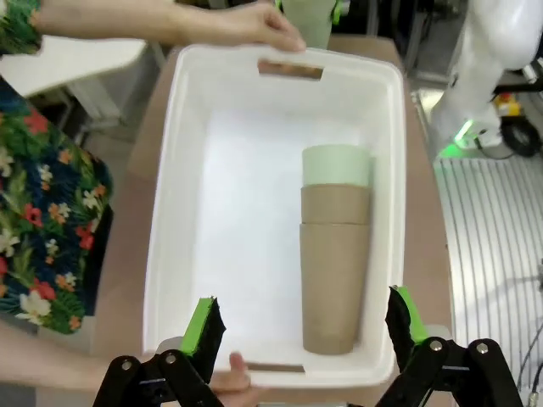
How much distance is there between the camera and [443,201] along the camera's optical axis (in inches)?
25.42

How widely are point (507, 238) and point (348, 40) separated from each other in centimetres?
64.6

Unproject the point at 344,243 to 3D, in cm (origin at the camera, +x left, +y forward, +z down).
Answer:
(-7.6, 32.7, 3.7)

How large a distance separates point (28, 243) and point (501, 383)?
0.580 m

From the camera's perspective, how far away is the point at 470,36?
49.6cm

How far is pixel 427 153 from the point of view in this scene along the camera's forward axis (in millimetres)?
537

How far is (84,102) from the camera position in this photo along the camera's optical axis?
1.753 meters

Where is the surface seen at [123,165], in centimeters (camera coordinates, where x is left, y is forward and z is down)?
(94.4, 176.2, -27.3)

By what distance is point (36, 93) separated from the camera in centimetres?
83.1

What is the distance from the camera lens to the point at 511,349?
1.551 ft

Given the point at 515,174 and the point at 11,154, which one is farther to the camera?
the point at 515,174

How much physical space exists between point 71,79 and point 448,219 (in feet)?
3.905

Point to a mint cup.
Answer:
[337, 165]

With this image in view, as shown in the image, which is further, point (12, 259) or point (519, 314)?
point (519, 314)

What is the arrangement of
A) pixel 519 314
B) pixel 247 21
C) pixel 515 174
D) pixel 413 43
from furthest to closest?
1. pixel 413 43
2. pixel 515 174
3. pixel 519 314
4. pixel 247 21

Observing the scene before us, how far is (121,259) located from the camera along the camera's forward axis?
500mm

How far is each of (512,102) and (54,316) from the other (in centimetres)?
126.9

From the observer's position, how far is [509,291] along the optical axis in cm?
53.2
